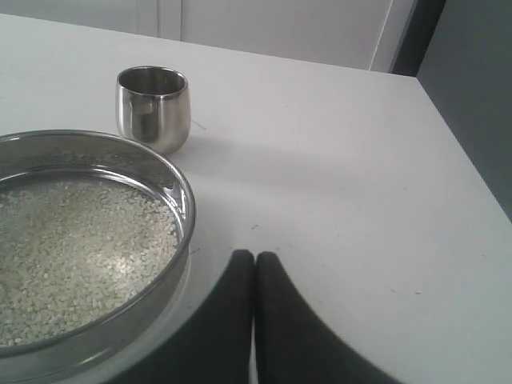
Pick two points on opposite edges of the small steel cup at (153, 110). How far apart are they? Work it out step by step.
Actual size: about 7.2 cm
Endpoints: (116, 110), (190, 110)
Apparent size = 190 - 116 = 74 px
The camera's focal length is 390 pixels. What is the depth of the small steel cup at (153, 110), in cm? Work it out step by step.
Distance = focal length * actual size / apparent size = 390 * 7.2 / 74 = 37.9 cm
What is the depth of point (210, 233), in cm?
34.6
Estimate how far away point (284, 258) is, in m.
0.334
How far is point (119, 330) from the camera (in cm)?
23.4
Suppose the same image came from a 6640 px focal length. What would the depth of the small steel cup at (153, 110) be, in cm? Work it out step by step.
Distance = focal length * actual size / apparent size = 6640 * 7.2 / 74 = 646.1 cm
